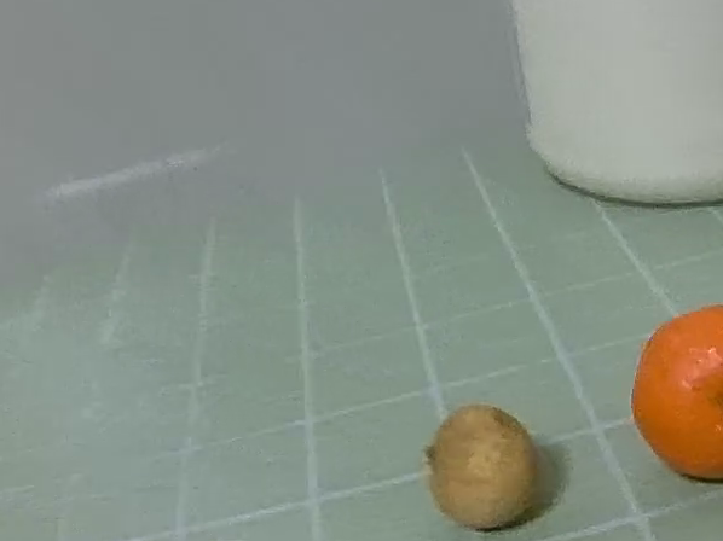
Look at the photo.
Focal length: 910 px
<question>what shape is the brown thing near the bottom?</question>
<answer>it's roundish, a bit like an egg.</answer>
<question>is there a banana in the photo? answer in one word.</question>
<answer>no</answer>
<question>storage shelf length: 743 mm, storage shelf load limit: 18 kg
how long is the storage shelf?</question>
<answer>743 mm</answer>
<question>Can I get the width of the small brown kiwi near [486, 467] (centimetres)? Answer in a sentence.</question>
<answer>A gripper closing on the small brown kiwi near [486, 467] needs an opening of about 2.5 centimetres.</answer>
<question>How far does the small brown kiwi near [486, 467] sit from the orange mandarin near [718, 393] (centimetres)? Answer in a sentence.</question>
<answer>The orange mandarin near [718, 393] and the small brown kiwi near [486, 467] sit about 5.0 centimetres from each other.</answer>
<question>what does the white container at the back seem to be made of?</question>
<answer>it looks like it's made of smooth plastic or ceramic.</answer>
